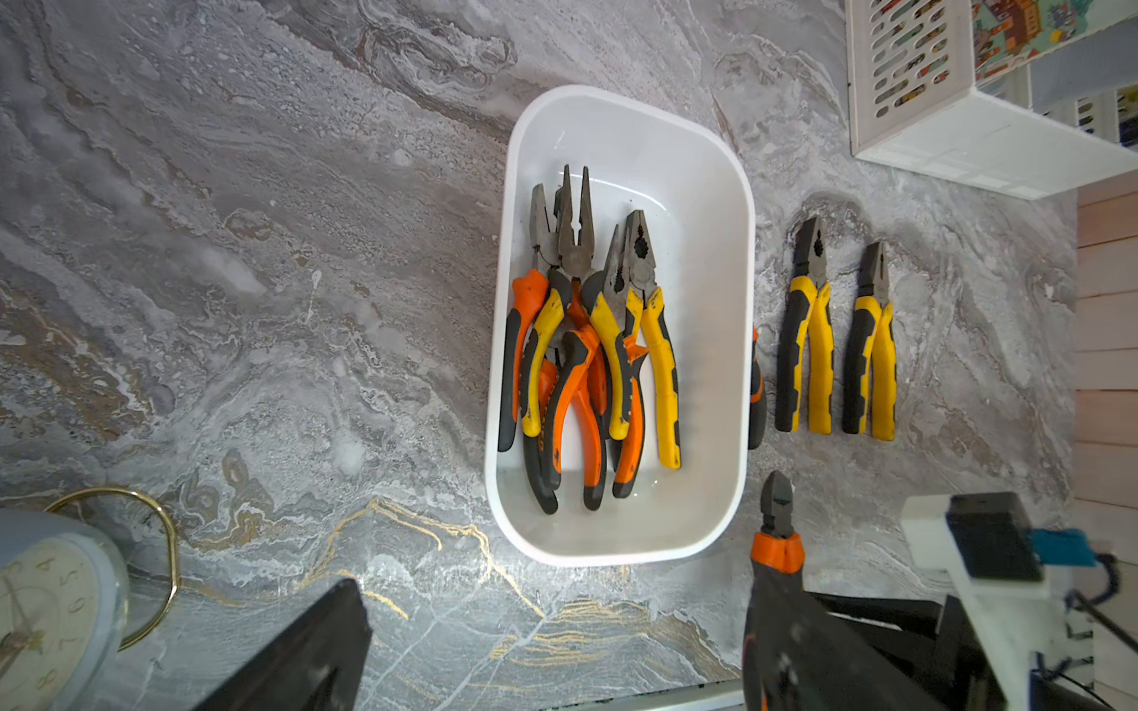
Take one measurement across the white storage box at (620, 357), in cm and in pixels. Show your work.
Physical size ≈ 24.2 cm
Edges: (609, 564), (634, 101)
Size in the image = √((634 − 609)² + (564 − 101)²) = 464 px
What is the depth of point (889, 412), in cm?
36.6
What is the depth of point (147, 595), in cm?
20.0
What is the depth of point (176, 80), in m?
0.212
